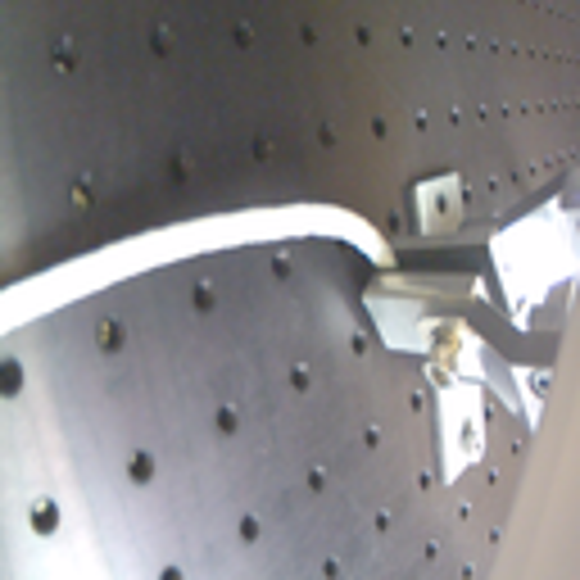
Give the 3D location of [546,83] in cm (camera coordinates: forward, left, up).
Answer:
(25.2, -15.5, 9.4)

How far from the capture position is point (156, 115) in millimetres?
109

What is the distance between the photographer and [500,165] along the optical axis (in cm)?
20.9

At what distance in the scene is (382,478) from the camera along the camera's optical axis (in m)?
0.16

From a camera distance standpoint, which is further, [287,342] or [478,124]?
[478,124]

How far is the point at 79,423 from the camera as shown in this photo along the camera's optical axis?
0.10m

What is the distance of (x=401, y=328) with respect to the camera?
139mm

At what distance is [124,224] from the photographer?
0.344 ft

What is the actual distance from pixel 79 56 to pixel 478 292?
0.343ft

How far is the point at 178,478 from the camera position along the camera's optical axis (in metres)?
0.11

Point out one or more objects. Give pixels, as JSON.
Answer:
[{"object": "cable", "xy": [206, 242]}]

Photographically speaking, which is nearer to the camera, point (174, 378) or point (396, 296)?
point (174, 378)

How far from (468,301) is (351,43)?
7.7cm

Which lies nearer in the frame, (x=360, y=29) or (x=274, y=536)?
(x=274, y=536)

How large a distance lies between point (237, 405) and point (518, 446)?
167 mm

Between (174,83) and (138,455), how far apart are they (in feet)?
0.22

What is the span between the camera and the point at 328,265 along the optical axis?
0.14m

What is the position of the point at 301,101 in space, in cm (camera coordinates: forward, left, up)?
(13.6, -0.4, 4.2)
